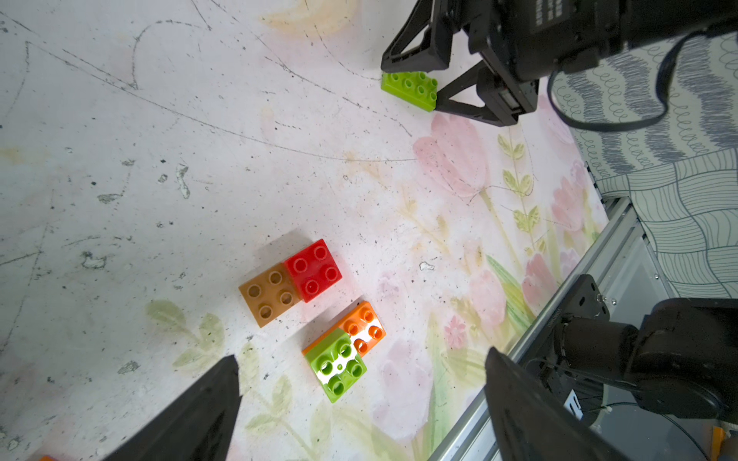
- Looking at the red square at (313, 271), how wide is it?
- 0.031 m
- What is the distance between the camera and the red square at (313, 271)?
- 0.186 m
- Could you estimate how far the orange brick at (270, 295) is from the camera?
- 0.188 m
- Roughly how far is the orange brick at (270, 295) from the green square at (334, 359) in the actual scene?
- 0.063 m
